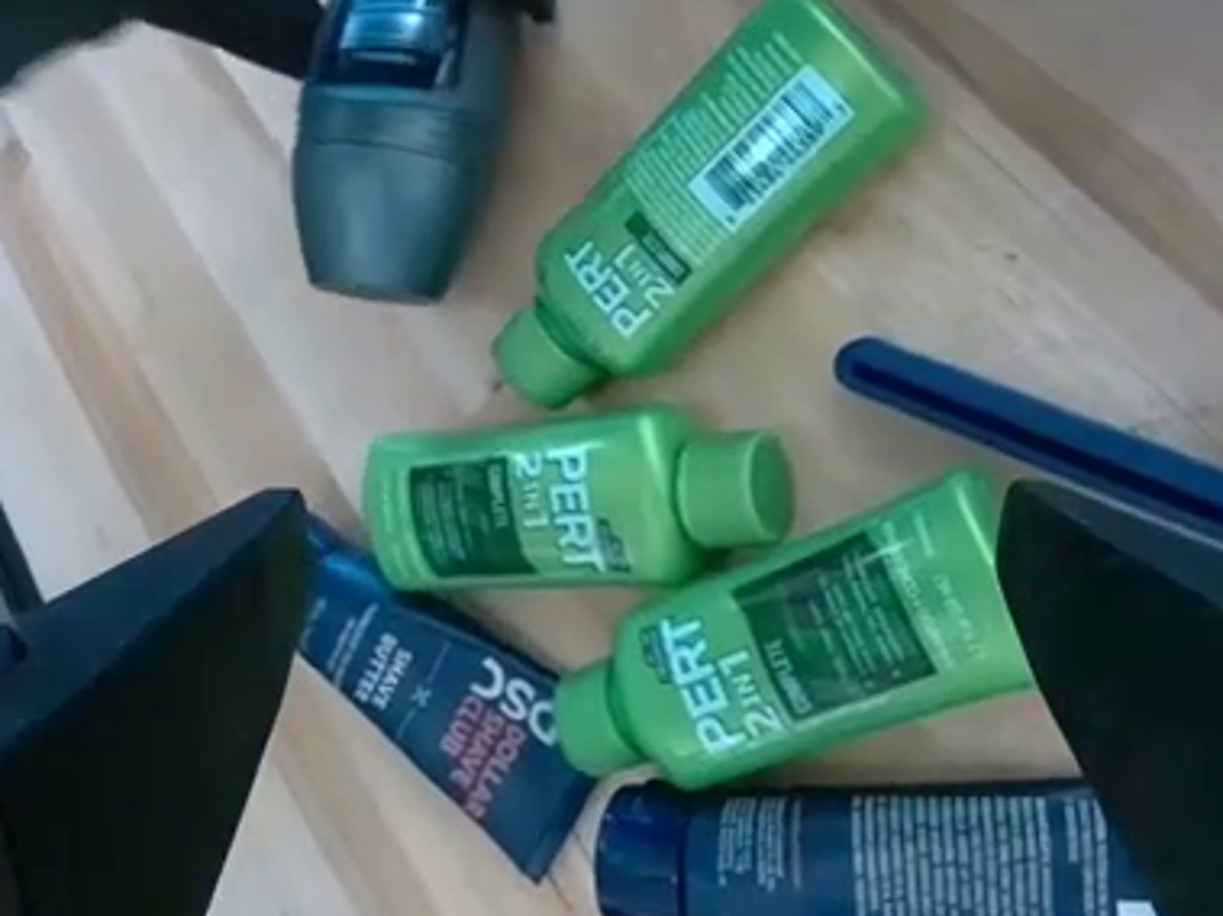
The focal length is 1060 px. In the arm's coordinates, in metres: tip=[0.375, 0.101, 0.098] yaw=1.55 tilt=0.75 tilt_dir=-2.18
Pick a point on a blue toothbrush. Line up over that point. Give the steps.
Blue toothbrush: pixel (1101, 466)
Spot straight below the gripper: (948, 491)
Error right in the picture ≈ 0.020 m
Error up in the picture ≈ 0.004 m
Picture right, in the arm's axes = (cos(yaw), sin(yaw)) = (cos(1.55), sin(1.55)) = (0.021, 1.000)
Picture up, in the arm's axes = (-sin(yaw), cos(yaw)) = (-1.000, 0.021)
Move = error right × picture right + error up × picture up = 0.020 × (0.021, 1.000) + 0.004 × (-1.000, 0.021) = (-0.004, 0.020) m
Target = tip + move = (0.375, 0.101) + (-0.004, 0.020) = (0.371, 0.121) m
Distance to move = √((-0.004)² + 0.020²) = 0.02040 m
Lined up before moving (within 0.02 m)? 0.02040 ≥ 0.02, so no
